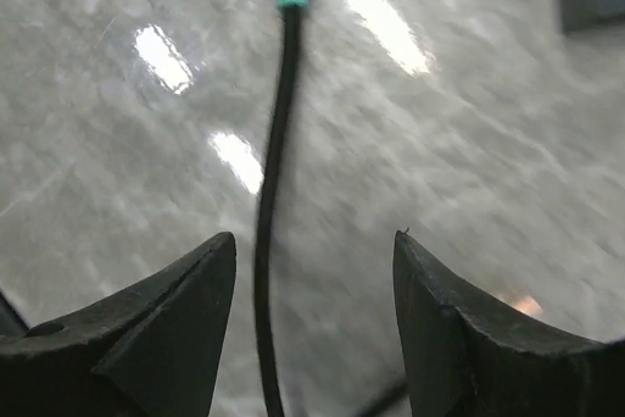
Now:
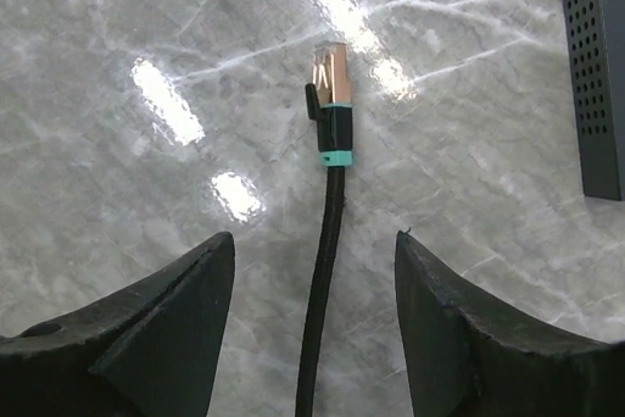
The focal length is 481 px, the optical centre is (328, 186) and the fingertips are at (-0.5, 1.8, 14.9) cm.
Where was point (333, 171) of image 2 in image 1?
[288, 15]
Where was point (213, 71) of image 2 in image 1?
out of view
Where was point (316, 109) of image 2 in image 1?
out of view
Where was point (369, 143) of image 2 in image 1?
out of view
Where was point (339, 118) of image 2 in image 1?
out of view
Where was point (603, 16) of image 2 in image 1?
out of view
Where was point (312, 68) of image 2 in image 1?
out of view
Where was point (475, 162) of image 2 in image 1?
[442, 3]
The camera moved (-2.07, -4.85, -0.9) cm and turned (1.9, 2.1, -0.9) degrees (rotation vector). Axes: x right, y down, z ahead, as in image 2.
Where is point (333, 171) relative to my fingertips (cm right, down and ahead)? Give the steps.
In image 1: (288, 15)
Lens distortion: small
Without the rotation = (288, 15) rotated by (-1.9, -2.1, 0.9) degrees = (273, 31)
Parallax in y = 31 − 171 = -140 px
Pixels from centre = 31 − 186 = -155 px
Depth = (focal length × move down − pixels from centre × move ahead) / parallax = (481 × (-4.85) − (-155) × (-0.9)) / (-140) = (-2332.85 − 139.5) / (-140) = -2472.35 / (-140) = 17.7 cm
Right of the camera = (x − centre x) × depth / focal length = (333 − 328) × 17.7 / 481 = 0.2 cm
Down from the camera = (y − centre y) × depth / focal length = (171 − 186) × 17.7 / 481 = -0.6 cm
Offset = (right, down, depth) − fingertips = (0.2, -0.6, 17.7) − (-0.5, 1.8, 14.9) = (0.7, -2.4, 2.8) cm
If I closed now, would that point be between the fingertips? no
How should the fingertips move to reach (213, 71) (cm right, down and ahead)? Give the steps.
In image 1: out of view, so can't triangulate
Depth ≈ 18.2 cm
Right of the camera = (x − centre x) × depth / focal length = (213 − 328) × 18.2 / 481 = -4.4 cm
Down from the camera = (y − centre y) × depth / focal length = (71 − 186) × 18.2 / 481 = -4.4 cm
Offset = (right, down, depth) − fingertips = (-4.4, -4.4, 18.2) − (-0.5, 1.8, 14.9) = (-3.9, -6.2, 3.3) cm
If I closed now, would that point be between the fingertips? no
